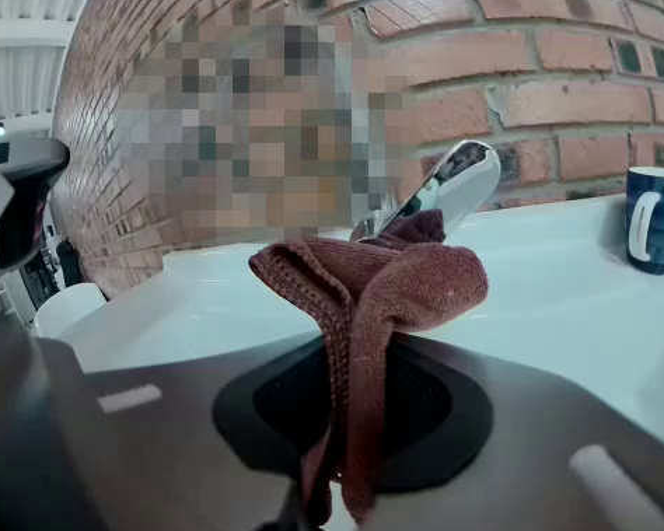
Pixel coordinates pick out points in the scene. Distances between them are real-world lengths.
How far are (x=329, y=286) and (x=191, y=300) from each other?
0.361m

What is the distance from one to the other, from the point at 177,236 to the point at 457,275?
0.532 metres

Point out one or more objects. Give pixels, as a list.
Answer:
- faucet (448, 188)
- cloth (385, 280)

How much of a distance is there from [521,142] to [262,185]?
327 millimetres

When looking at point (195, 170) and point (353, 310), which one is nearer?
point (353, 310)

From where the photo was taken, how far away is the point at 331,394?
0.095m

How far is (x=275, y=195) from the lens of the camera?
0.285 meters

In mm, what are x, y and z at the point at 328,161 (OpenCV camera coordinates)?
(-7, -123, 234)

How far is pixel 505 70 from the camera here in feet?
0.365

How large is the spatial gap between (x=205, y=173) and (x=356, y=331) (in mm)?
364

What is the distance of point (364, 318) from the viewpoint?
0.091 meters

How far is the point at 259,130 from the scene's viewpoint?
246 millimetres

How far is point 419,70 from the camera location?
14.6 centimetres

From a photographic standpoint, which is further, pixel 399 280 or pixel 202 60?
pixel 202 60

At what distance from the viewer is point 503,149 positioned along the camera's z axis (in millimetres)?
152

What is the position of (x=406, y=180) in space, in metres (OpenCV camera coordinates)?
(0.081, -0.093, 0.209)

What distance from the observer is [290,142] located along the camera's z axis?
23.8 centimetres

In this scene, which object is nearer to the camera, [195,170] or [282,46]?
[282,46]
